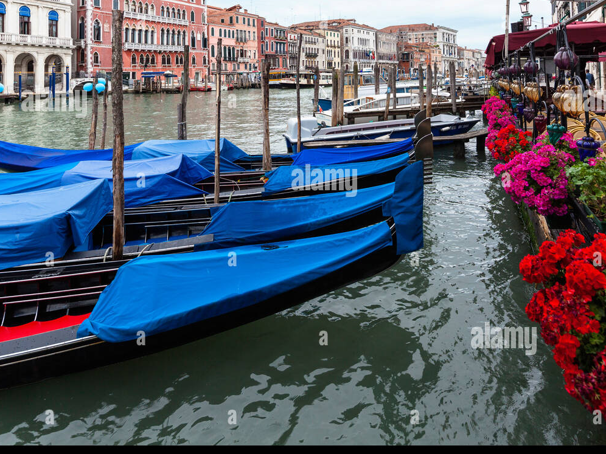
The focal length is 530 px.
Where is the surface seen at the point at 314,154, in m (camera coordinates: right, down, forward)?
(0.17, -1.09, 7.81)

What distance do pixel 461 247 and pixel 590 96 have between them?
2.28m

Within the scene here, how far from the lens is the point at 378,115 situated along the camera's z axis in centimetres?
1763

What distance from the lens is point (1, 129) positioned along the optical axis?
793 inches

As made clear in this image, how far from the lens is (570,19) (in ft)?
11.1

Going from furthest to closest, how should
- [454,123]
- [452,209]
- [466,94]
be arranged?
[466,94], [454,123], [452,209]

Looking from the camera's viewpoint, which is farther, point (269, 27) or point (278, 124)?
point (269, 27)

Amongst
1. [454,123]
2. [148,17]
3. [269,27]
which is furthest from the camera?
[269,27]

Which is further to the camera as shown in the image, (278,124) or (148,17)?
(148,17)

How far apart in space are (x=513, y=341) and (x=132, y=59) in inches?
1742

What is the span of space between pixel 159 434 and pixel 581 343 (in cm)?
246

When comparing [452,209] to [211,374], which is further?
[452,209]

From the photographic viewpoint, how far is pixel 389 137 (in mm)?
11696

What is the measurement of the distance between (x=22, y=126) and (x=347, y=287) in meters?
20.5

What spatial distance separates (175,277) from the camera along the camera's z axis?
3637mm

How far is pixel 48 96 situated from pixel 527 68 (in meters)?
33.2

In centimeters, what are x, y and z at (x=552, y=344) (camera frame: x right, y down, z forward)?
(96, 45, 199)

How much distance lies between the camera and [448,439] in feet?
10.0

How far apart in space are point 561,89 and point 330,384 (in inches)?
113

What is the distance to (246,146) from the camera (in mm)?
15938

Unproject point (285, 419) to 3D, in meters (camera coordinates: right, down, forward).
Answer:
(-0.11, 1.19, 3.31)

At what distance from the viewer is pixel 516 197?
355 centimetres

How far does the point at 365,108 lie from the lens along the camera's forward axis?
20.8 m
